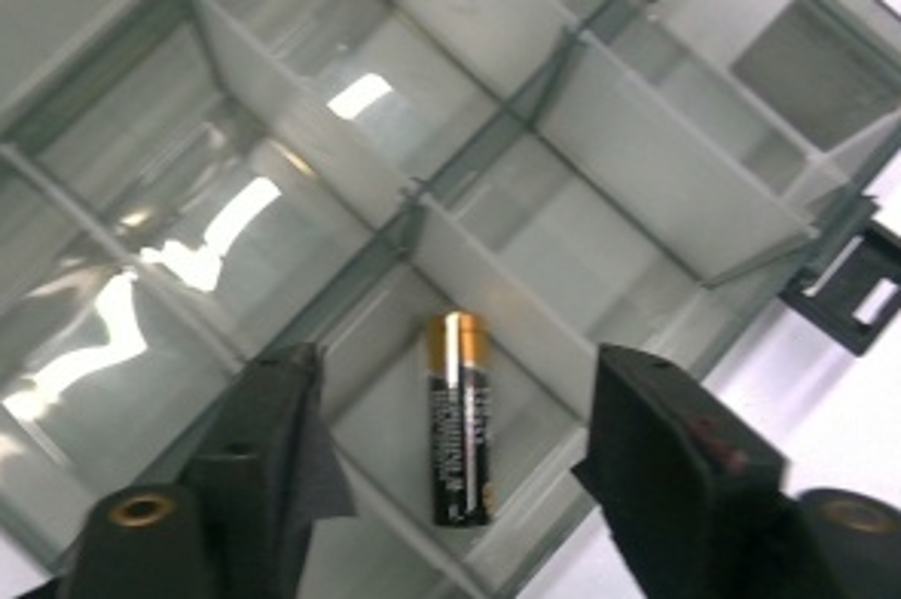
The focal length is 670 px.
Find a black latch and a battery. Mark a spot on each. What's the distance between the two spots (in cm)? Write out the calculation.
Black latch: pixel (856, 297), depth ~ 14.6 cm
Battery: pixel (456, 328), depth ~ 15.2 cm
Offset in the image plane ~ 8.9 cm
Depth offset = 15.2 - 14.6 = 0.6 cm
Straight-line distance = sqrt(offset in the image plane**2 + depth offset**2) = sqrt(8.9**2 + 0.6**2) = 8.9 cm
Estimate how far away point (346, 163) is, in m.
0.14
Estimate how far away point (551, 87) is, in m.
0.15
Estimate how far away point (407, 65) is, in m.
0.17
